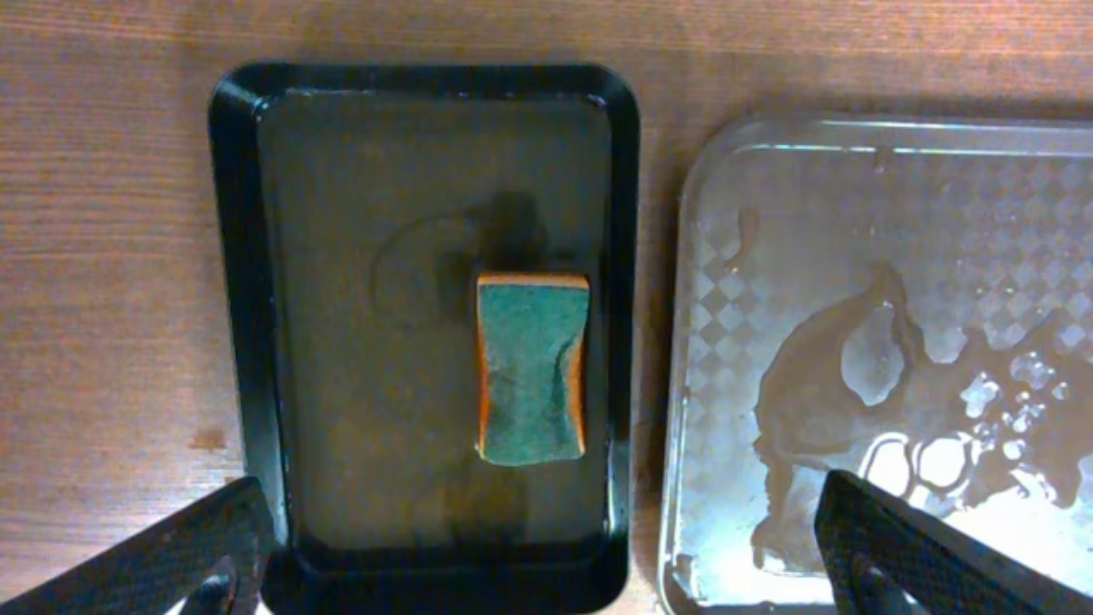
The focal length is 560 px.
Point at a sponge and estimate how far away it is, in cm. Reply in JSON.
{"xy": [531, 366], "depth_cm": 27.8}
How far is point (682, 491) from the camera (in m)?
0.322
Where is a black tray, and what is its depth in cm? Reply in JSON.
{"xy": [327, 257], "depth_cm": 28.8}
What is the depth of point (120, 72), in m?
0.270
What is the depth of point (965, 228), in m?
0.309
